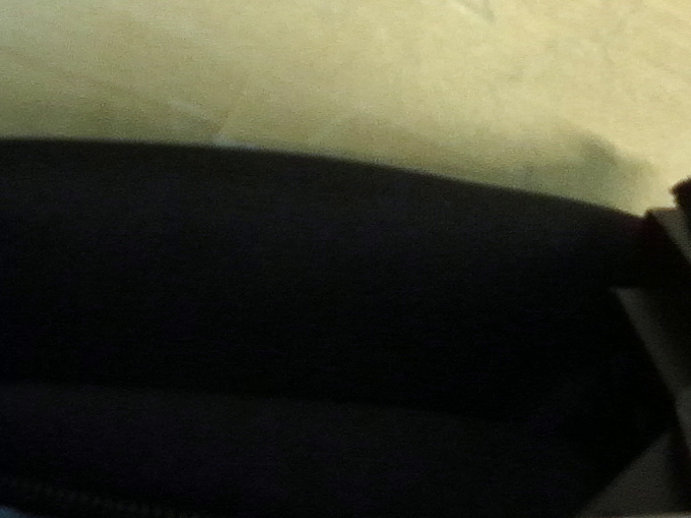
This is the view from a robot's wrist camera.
(1) Estimate how far from the lens the spot at pixel [243, 444] is. [centimeters]
Solution: 15.7 cm.
(2) Depth to the backpack located at [84, 251], please. [centimeters]
Solution: 15.7 cm.
(3) What's the depth of the spot at pixel [572, 250] in this frame, in centimeters?
Solution: 15.8 cm.
(4) i need the depth for the spot at pixel [561, 4]
[centimeters]
Solution: 15.7 cm.
(5) what's the real distance the spot at pixel [14, 281] to the spot at pixel [561, 4]
[centimeters]
Solution: 9.1 cm.
(6) i need the depth for the spot at pixel [1, 122]
[centimeters]
Solution: 17.3 cm.
